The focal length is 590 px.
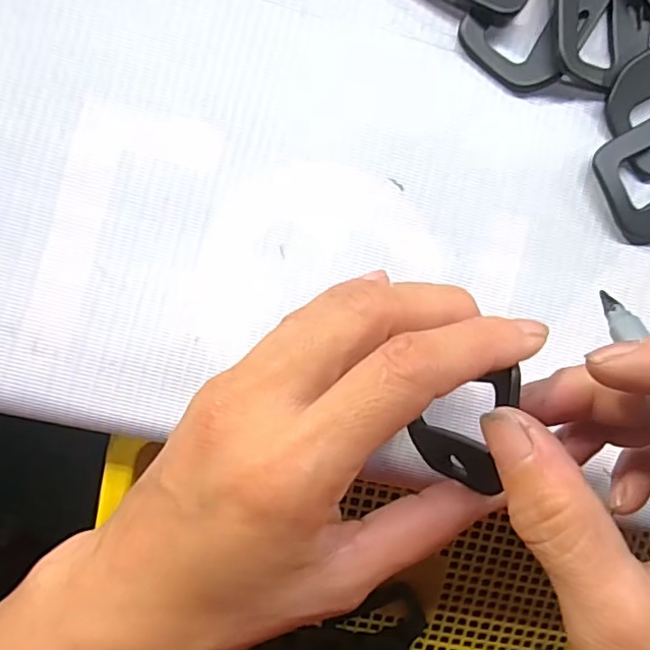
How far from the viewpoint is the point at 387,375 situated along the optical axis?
135 millimetres

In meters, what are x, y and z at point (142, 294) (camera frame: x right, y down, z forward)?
(-0.061, -0.009, 0.217)

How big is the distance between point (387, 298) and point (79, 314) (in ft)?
0.389

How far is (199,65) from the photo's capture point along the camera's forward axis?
0.224 m

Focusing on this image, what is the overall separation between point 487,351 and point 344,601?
78mm

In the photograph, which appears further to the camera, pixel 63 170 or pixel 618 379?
pixel 63 170

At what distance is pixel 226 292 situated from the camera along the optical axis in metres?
0.216

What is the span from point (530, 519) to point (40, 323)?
0.172 m

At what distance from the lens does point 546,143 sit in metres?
0.221

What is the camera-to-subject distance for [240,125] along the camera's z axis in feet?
0.724

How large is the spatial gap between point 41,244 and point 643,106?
0.725 ft

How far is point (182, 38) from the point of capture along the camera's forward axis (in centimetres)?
22.5

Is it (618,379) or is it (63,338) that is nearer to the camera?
(618,379)

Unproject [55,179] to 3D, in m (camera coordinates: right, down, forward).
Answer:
(-0.090, -0.048, 0.221)

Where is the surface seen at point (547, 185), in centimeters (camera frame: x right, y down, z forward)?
(8.5, -5.2, 22.0)

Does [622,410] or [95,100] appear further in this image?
[95,100]

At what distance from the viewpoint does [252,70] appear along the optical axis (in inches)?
8.76

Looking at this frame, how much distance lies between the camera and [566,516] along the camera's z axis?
125 mm

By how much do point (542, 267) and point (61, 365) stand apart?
0.174 metres

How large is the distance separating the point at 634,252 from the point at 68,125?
208 millimetres

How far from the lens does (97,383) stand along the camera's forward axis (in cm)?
21.3
